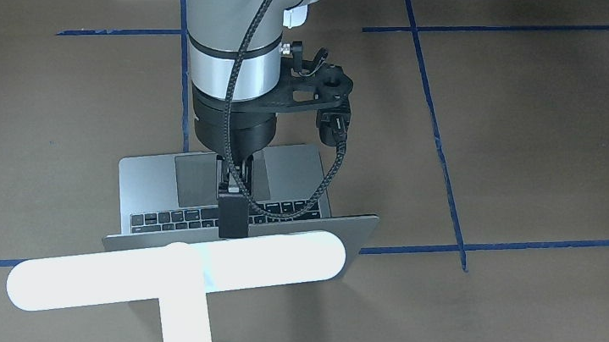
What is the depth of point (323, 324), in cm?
80.7
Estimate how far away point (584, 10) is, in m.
1.063
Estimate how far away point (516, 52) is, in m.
1.012
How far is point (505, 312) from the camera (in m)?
0.819
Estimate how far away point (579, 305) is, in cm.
83.1
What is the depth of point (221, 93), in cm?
46.5
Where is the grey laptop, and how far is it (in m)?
(170, 199), 0.861 m
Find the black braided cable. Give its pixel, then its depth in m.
(226, 112), 0.483 m
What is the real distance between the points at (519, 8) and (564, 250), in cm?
46.0
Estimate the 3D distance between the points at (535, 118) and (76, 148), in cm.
74.3
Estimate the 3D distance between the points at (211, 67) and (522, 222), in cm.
64.5
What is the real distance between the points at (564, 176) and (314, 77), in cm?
62.2
